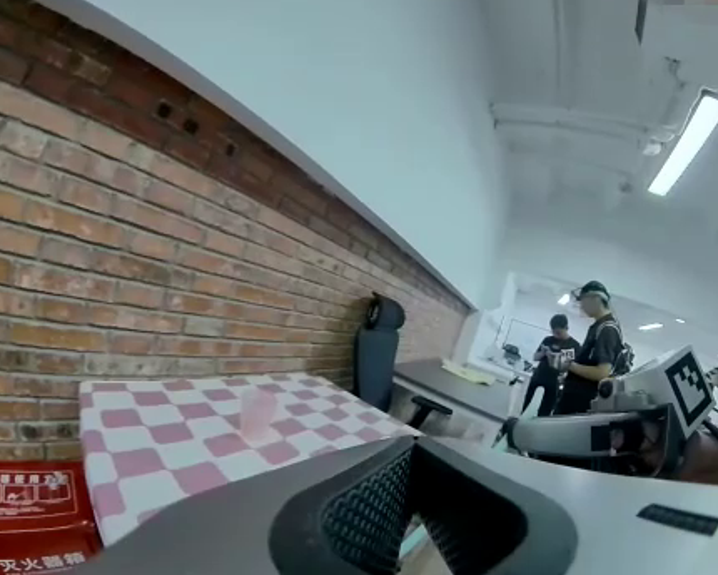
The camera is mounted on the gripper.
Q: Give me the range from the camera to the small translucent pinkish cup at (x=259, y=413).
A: 51.9 cm
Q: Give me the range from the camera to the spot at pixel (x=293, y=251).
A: 87.1 cm
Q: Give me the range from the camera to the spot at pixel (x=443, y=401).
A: 127.0 cm
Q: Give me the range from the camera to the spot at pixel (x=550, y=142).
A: 182.0 cm
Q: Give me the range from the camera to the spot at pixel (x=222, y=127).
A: 59.0 cm
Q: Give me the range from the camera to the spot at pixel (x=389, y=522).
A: 7.4 cm
